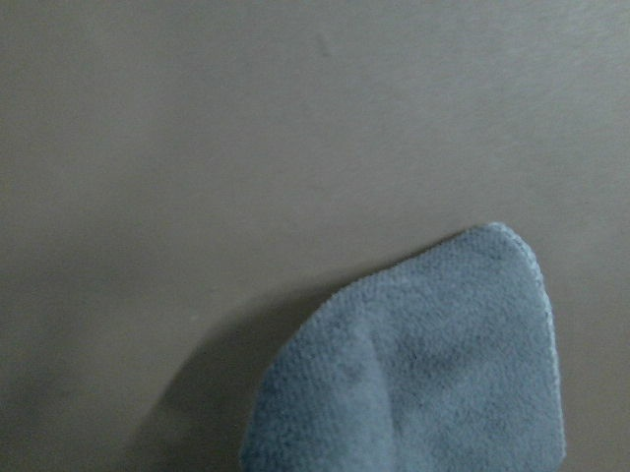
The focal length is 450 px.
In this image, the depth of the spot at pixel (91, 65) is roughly 0.151 metres.
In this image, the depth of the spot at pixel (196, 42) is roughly 0.152 metres.
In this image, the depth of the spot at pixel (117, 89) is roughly 0.153 metres.
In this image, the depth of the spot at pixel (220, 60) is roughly 0.154 metres.
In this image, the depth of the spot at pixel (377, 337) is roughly 0.158 metres.
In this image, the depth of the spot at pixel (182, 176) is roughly 0.160 metres.
